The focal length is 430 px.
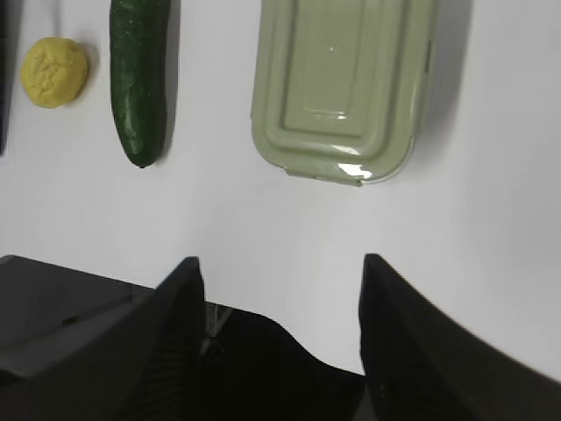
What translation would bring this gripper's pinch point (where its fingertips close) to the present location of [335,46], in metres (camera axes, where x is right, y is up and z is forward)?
(0.031, 0.111, 0.126)

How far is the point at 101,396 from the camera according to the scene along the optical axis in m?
0.061

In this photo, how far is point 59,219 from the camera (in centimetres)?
43.8

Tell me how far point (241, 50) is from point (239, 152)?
0.262 feet

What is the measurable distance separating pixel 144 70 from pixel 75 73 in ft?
0.286

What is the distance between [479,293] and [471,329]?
0.97 inches

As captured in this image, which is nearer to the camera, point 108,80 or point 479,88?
point 479,88

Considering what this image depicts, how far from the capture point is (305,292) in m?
0.328

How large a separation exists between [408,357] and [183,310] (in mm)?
48

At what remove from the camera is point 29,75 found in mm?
379

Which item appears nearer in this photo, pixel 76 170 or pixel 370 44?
pixel 370 44

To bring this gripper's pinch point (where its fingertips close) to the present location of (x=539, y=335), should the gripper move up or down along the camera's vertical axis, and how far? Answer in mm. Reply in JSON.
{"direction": "down", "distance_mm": 60}

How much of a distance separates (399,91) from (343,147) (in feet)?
0.139

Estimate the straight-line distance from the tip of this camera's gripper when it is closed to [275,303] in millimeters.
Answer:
227

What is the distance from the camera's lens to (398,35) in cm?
23.2

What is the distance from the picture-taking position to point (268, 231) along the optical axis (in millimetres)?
339

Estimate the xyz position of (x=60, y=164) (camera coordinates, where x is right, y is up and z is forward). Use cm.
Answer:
(-22.1, 3.0, 43.2)

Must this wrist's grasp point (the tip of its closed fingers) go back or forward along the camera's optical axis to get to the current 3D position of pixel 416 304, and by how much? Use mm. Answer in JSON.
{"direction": "back", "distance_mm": 31}

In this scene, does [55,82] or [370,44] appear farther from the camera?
[55,82]

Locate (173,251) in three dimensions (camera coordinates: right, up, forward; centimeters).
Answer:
(-9.6, -5.0, 38.0)

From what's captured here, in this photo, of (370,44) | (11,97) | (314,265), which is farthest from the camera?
(11,97)

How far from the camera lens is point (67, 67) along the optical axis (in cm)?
37.9

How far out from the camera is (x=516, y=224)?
10.48 inches

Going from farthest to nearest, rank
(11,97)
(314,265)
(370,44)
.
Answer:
(11,97)
(314,265)
(370,44)

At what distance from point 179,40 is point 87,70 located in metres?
0.105

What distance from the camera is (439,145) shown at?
0.929ft

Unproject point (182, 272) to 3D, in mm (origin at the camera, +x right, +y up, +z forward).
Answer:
(-24, -19, 104)
